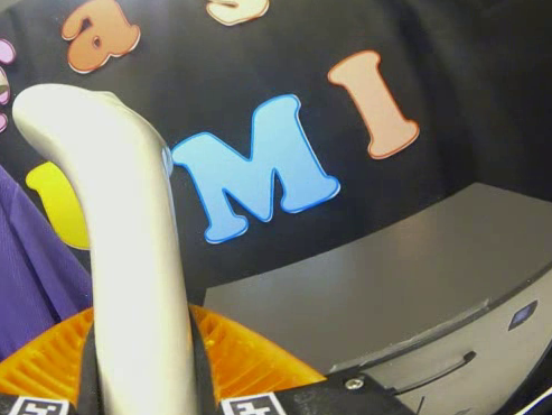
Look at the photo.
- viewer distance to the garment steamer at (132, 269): 11 cm
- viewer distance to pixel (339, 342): 38 cm
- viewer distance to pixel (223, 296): 59 cm
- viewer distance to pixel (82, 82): 84 cm
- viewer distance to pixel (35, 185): 84 cm
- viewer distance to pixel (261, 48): 85 cm
